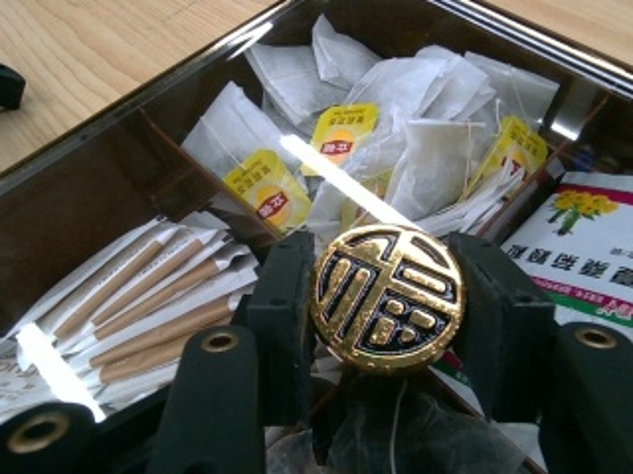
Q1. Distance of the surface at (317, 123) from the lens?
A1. About 17.3 centimeters.

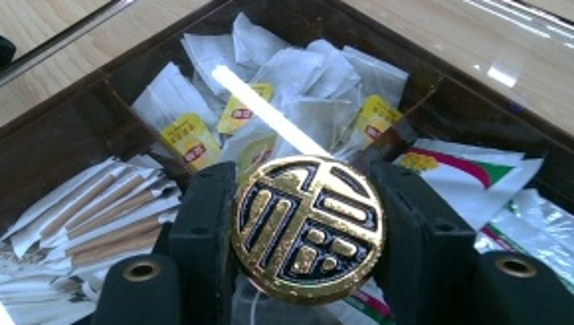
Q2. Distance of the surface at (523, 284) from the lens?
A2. About 6.4 centimeters.

